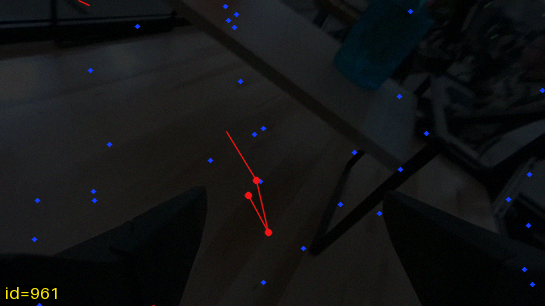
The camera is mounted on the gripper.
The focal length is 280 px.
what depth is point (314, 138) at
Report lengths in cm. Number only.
44.7
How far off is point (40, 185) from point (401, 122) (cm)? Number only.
32.9
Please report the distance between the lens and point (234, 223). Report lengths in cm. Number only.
27.7
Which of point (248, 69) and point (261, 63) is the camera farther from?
point (248, 69)
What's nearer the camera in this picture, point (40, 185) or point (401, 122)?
point (40, 185)
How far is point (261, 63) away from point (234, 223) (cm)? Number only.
15.6
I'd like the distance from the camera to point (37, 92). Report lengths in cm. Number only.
27.9
